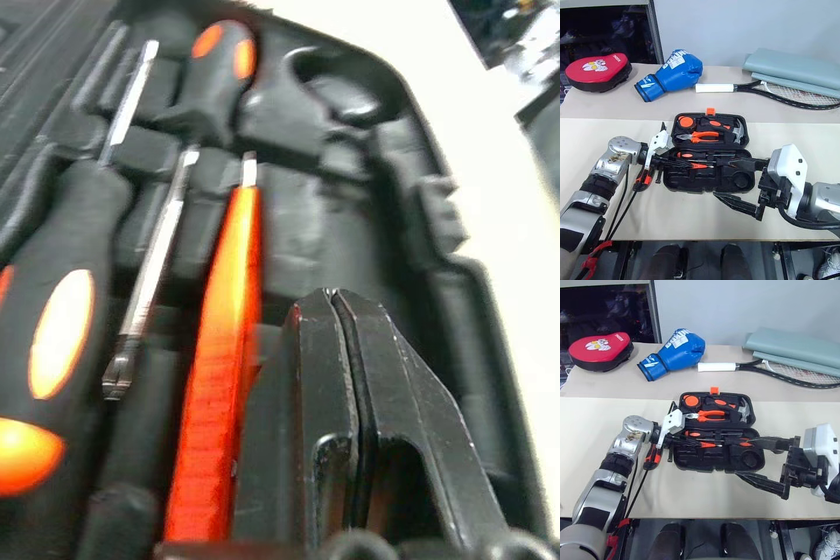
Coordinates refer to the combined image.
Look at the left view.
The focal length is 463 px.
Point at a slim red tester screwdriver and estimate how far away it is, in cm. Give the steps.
Pixel: (217, 350)
Edge pixels: (195, 345), (255, 355)
Span in pixels = √((255 − 195)² + (355 − 345)²) = 61 px
Real span ≈ 1.4 cm
Depth = focal length × real span / span in pixels = 463 × 1.4 / 61 = 10.6 cm
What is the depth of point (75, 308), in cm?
9.5
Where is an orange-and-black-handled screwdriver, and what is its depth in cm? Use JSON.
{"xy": [27, 350], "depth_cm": 8.6}
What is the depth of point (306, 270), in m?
0.131
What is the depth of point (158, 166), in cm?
13.4
